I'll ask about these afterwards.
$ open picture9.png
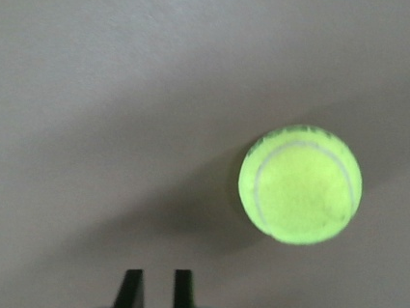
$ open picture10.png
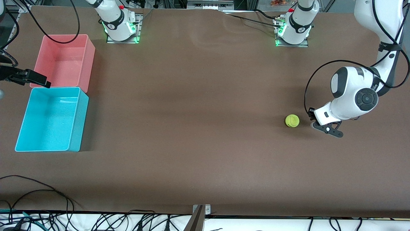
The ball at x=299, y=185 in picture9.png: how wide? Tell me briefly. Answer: Looks like 6.3 centimeters.
